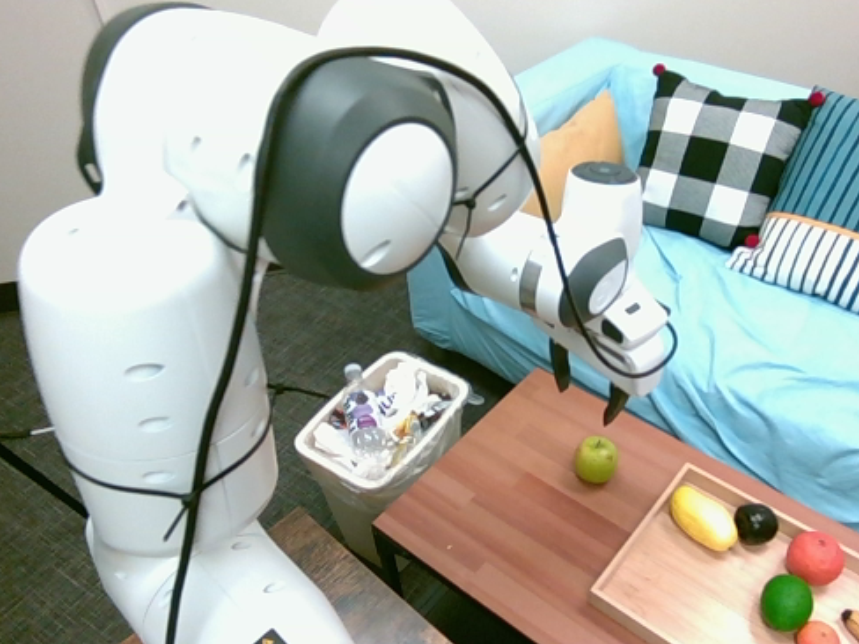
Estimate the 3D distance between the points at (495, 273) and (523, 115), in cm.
24.7
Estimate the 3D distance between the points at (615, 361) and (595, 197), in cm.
21.5
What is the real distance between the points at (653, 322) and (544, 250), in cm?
17.6
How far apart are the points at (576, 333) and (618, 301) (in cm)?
9.5
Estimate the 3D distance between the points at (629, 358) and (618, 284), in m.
0.106
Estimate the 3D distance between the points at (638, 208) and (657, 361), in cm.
18.2
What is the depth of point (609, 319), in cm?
78.2
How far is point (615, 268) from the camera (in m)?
0.701
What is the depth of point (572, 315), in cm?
69.9
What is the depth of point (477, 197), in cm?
48.3
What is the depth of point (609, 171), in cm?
71.5
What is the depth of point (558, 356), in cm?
94.9
